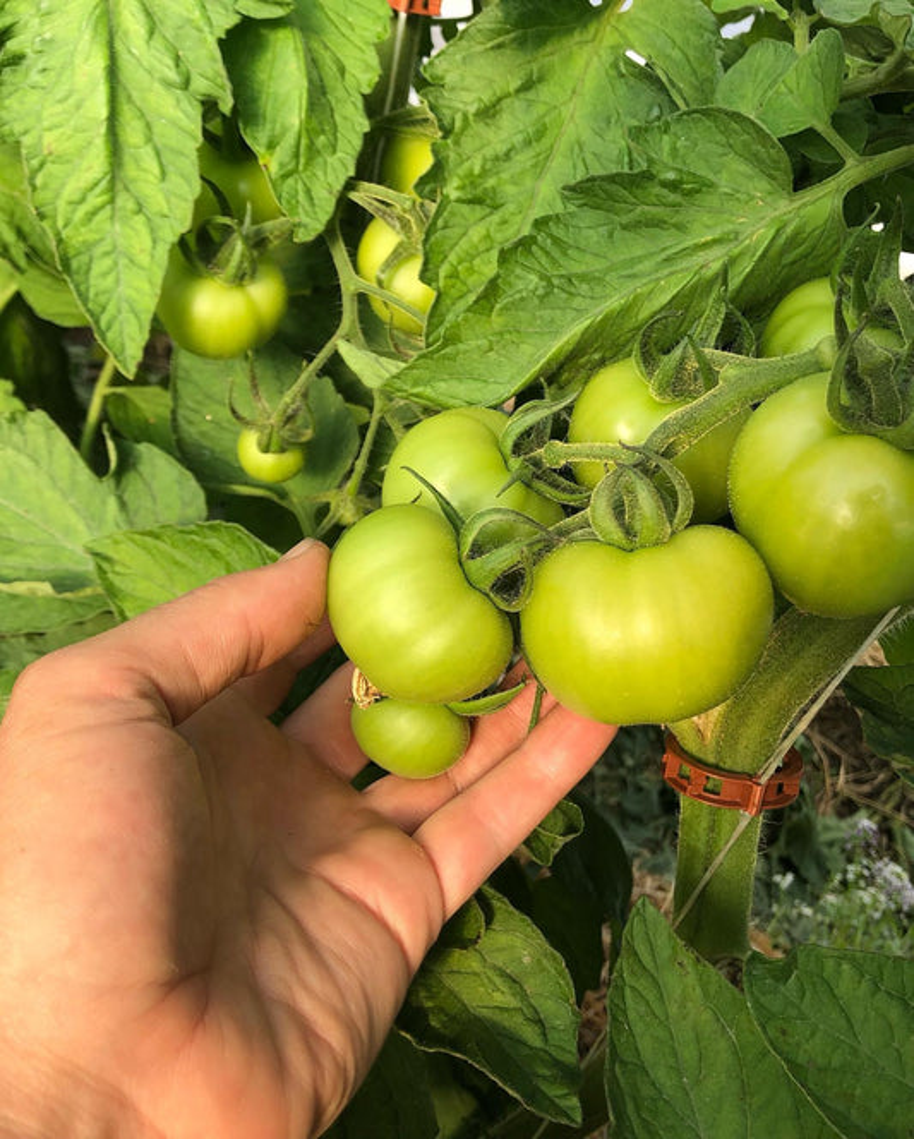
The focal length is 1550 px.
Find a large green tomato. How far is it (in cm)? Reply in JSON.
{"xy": [649, 625], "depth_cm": 32.5}
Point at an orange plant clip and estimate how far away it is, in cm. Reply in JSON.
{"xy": [731, 783], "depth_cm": 40.8}
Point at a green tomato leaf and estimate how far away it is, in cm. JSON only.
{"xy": [635, 256], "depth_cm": 35.7}
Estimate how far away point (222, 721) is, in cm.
44.4
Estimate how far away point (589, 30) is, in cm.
39.8
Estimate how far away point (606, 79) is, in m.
0.394
